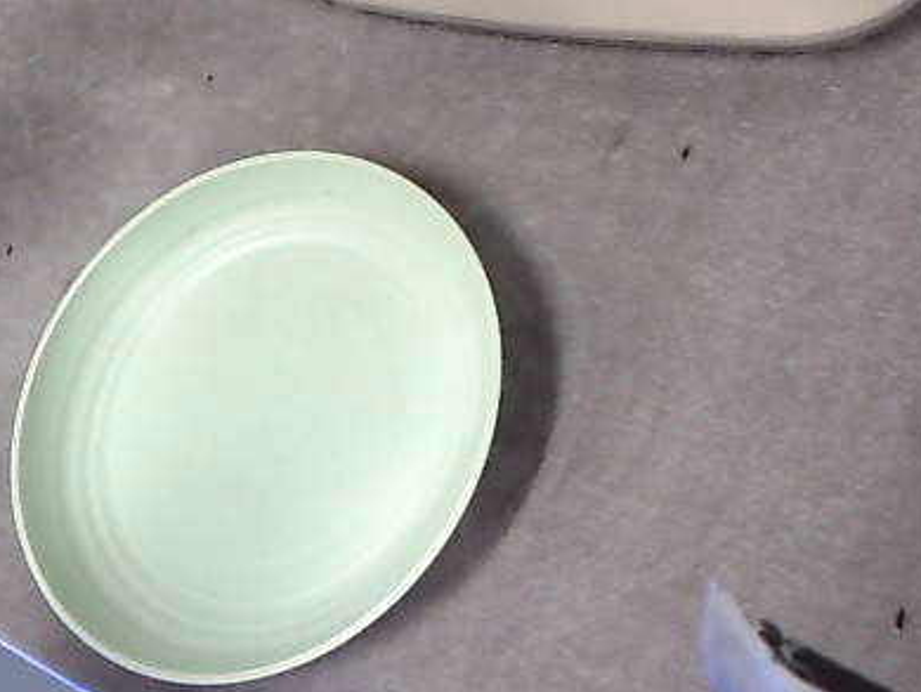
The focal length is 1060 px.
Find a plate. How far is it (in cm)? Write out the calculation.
Location: (260, 409)
Edge pixels: (80, 637), (431, 198)
Size in pixels = √((431 − 80)² + (637 − 198)²) = 562 px
Actual size ≈ 19.7 cm
Depth = focal length × actual size / size in pixels = 1060 × 19.7 / 562 = 37.2 cm
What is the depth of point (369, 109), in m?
0.428
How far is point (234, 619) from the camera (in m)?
0.369
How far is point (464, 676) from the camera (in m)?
0.340
